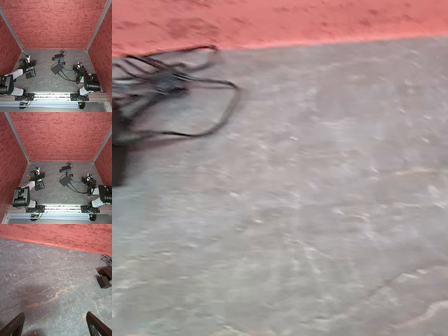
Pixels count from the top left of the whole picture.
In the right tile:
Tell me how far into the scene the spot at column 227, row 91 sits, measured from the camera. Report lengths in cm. 40.6 cm.
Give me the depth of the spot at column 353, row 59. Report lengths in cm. 40.8 cm.
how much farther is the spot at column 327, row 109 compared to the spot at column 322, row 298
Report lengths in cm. 13.3 cm.
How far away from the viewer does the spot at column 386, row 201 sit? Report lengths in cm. 26.6 cm.
